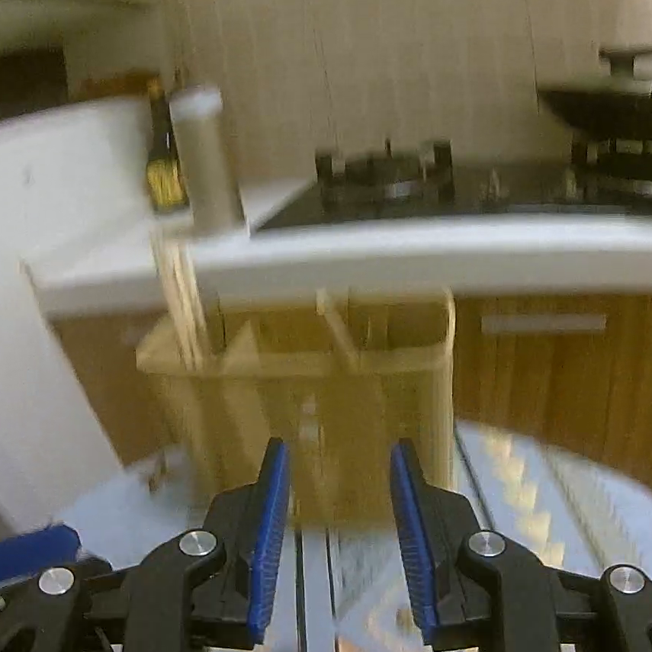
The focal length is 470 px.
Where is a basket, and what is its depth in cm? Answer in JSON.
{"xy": [345, 378], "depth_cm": 23.8}
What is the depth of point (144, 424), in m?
0.72
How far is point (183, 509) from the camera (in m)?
0.35
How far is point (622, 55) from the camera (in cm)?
55.3
